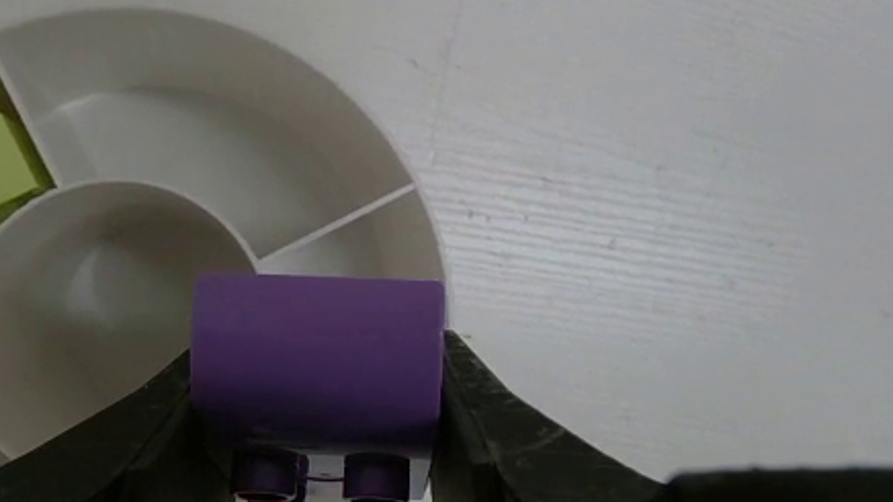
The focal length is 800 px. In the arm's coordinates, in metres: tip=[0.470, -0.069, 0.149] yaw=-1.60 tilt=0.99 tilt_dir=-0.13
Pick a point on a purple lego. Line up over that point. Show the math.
Purple lego: pixel (312, 367)
Where the gripper would land: (330, 344)
Gap right in the picture ~ -0.007 m
Gap up in the picture ~ -0.002 m
Picture right, in the arm's axes = (cos(yaw), sin(yaw)) = (cos(-1.60), sin(-1.60)) = (-0.029, -1.000)
Picture up, in the arm's axes = (-sin(yaw), cos(yaw)) = (1.000, -0.029)
Move = gap right * picture right + gap up * picture up = -0.007 * (-0.029, -1.000) + (-0.002) * (1.000, -0.029) = (-0.002, 0.007) m
Target = tip + move = (0.470, -0.069) + (-0.002, 0.007) = (0.468, -0.062) m
Distance to move = sqrt((-0.002)**2 + 0.007**2) = 0.007 m
Lined up already (within 0.02 m)? 0.007 < 0.02, so yes
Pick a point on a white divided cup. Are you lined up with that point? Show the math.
White divided cup: pixel (76, 298)
Where the gripper would land: (330, 344)
Gap right in the picture ~ -0.066 m
Gap up in the picture ~ 0.013 m
Picture right, in the arm's axes = (cos(yaw), sin(yaw)) = (cos(-1.60), sin(-1.60)) = (-0.029, -1.000)
Picture up, in the arm's axes = (-sin(yaw), cos(yaw)) = (1.000, -0.029)
Move = gap right * picture right + gap up * picture up = -0.066 * (-0.029, -1.000) + 0.013 * (1.000, -0.029) = (0.015, 0.066) m
Target = tip + move = (0.470, -0.069) + (0.015, 0.066) = (0.485, -0.003) m
Distance to move = sqrt(0.015**2 + 0.066**2) = 0.068 m
Lined up (within 0.02 m)? 0.068 >= 0.02, so no
